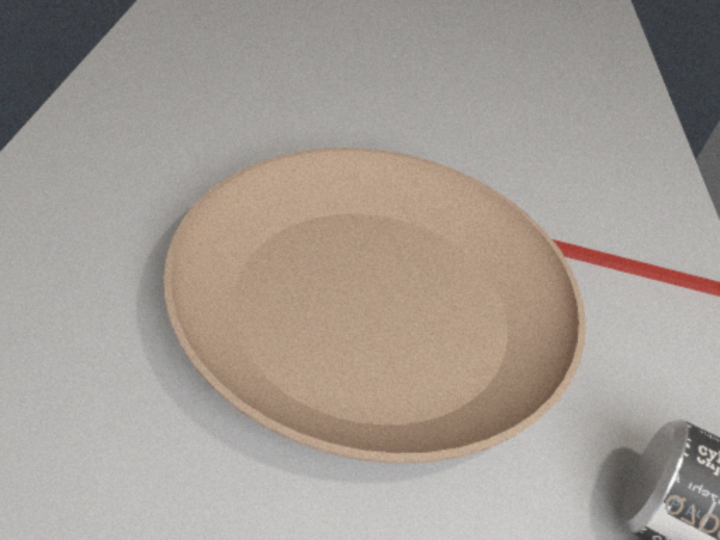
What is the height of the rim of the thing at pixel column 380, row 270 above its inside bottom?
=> approximately 3.3 centimeters
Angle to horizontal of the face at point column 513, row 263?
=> approximately 34 degrees
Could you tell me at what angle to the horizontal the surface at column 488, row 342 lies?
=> approximately 0 degrees
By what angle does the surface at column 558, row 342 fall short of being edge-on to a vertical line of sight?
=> approximately 44 degrees
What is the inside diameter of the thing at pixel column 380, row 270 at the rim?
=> approximately 26.1 centimeters
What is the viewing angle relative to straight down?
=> approximately 45 degrees
